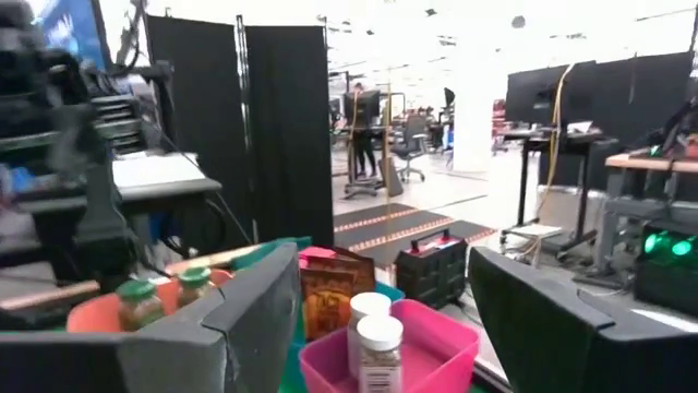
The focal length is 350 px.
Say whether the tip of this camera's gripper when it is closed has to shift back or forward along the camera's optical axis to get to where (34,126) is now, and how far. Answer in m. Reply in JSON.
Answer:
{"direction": "forward", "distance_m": 0.192}

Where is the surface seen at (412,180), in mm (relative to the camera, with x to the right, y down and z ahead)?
(934, -279, 5789)

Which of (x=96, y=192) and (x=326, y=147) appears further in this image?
(x=326, y=147)

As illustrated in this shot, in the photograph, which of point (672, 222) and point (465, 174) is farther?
point (465, 174)

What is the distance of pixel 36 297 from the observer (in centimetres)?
67.0

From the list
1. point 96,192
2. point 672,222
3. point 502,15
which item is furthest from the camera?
point 502,15

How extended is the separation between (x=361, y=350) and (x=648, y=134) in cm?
315.6

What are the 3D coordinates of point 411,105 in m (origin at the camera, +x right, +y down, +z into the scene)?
(0.905, -1.480, 5.705)

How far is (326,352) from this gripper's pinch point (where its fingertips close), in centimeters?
35.5

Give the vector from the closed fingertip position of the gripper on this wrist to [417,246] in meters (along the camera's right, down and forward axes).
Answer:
(0.366, 0.275, 2.062)

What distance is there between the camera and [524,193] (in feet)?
10.974

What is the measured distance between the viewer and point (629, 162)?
2.364m

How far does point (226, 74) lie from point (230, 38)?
22.0 centimetres

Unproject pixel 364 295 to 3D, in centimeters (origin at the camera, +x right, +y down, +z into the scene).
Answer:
(1.2, 11.9, 43.5)

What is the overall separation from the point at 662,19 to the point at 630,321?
201.67 inches

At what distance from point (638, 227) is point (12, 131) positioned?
122.24 inches

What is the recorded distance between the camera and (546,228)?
315.2 centimetres

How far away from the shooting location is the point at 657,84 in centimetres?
255.6

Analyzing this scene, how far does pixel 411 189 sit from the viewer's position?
526.5 cm

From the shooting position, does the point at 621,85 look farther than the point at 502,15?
No

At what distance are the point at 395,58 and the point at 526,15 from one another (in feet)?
6.108

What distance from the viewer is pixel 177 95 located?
204.7 centimetres

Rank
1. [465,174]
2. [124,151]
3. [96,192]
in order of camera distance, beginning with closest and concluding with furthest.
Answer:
[124,151] → [96,192] → [465,174]

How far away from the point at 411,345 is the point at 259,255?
34.6 centimetres

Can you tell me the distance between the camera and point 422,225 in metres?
3.764

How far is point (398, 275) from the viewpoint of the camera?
2124 millimetres

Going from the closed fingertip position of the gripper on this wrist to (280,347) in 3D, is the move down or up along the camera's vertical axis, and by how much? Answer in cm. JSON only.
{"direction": "down", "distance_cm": 1.9}
